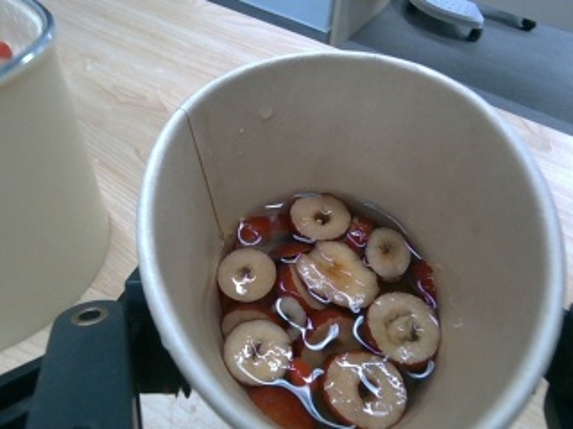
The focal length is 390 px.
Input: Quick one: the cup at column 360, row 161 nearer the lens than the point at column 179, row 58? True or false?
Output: True.
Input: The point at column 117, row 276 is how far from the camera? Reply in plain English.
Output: Maybe 22.9 centimetres.
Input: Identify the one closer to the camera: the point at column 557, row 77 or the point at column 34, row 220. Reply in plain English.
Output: The point at column 34, row 220, I think.
